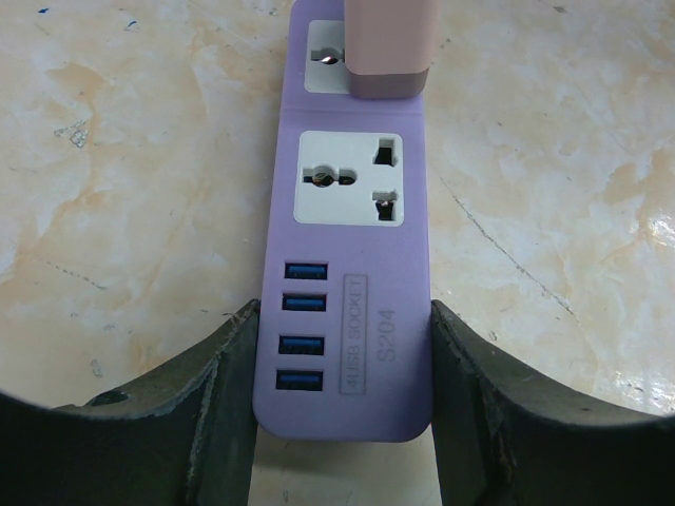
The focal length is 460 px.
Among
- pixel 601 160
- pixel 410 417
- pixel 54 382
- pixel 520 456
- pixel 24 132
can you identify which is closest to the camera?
pixel 520 456

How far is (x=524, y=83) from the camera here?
8.64 inches

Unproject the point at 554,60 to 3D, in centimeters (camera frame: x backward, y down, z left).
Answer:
(-22.9, -9.8, -11.1)

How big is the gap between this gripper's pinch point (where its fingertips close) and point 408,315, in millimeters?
27

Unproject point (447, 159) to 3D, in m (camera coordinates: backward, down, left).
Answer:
(-0.196, -0.040, -0.048)

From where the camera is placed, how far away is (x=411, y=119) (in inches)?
5.98

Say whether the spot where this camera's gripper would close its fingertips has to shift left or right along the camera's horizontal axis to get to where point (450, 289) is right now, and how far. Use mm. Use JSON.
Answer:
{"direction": "right", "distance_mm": 41}

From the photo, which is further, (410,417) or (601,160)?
(601,160)

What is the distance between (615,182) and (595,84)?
0.187 feet

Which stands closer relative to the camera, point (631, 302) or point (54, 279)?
point (54, 279)

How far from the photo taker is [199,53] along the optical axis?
0.634 feet

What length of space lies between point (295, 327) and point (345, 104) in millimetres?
77

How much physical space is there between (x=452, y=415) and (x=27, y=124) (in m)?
0.177

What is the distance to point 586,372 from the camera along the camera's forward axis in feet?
0.564

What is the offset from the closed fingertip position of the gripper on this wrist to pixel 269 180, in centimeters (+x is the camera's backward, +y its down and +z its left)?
(-2.9, -4.7, 2.9)

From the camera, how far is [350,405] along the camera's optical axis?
0.120 metres

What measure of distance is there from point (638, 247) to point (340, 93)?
0.483ft

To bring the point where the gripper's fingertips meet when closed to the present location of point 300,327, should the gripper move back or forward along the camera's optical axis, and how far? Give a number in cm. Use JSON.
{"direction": "back", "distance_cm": 2.1}

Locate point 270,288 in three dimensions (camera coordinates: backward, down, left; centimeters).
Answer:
(-13.2, 1.0, 1.9)

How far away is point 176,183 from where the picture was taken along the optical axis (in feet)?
0.561

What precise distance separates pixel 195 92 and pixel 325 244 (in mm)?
97

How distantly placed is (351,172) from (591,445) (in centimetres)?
11.0

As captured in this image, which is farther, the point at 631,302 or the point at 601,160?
the point at 601,160

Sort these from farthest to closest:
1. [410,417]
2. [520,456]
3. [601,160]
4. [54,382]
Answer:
[601,160]
[54,382]
[410,417]
[520,456]

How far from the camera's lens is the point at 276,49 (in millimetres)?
201

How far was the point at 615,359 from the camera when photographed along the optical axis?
176mm

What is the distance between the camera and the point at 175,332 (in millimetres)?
152
